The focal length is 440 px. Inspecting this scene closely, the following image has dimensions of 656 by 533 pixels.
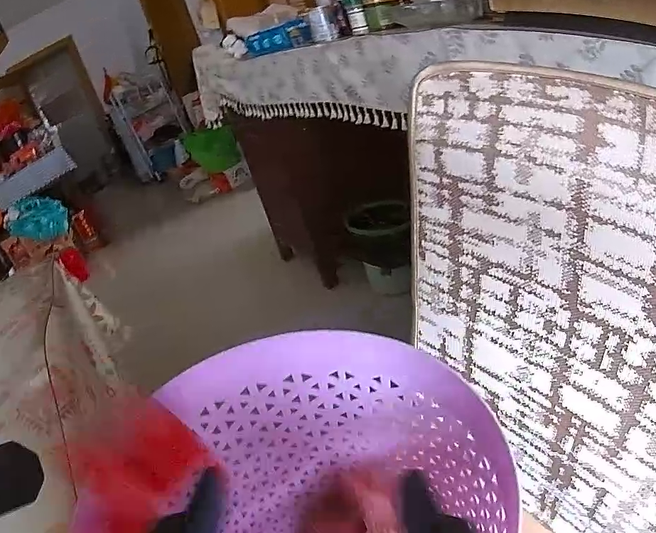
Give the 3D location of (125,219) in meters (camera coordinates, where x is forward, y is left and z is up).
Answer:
(3.189, 1.578, 0.429)

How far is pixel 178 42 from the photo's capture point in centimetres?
325.6

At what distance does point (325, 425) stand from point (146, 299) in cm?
194.1

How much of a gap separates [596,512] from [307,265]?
1591mm

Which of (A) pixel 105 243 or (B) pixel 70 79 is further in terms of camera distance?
(B) pixel 70 79

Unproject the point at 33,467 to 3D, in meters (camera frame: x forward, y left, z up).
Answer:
(0.090, 0.082, -0.051)

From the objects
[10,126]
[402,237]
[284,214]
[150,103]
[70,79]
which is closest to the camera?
[402,237]

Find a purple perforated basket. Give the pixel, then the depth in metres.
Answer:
[467, 413], 0.197 metres

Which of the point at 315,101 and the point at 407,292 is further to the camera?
the point at 407,292

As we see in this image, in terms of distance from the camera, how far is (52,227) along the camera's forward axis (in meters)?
2.223

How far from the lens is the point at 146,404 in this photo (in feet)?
0.736

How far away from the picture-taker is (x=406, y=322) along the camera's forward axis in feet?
4.590

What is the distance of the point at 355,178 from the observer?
1.562 meters

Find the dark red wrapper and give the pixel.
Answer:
(342,514)

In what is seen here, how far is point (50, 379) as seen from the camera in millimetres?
320

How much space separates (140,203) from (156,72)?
4.285 ft

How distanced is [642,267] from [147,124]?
4.113m

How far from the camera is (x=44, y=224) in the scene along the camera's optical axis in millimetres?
2186

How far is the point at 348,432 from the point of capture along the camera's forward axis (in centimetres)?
28.1

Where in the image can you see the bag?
[136, 456]
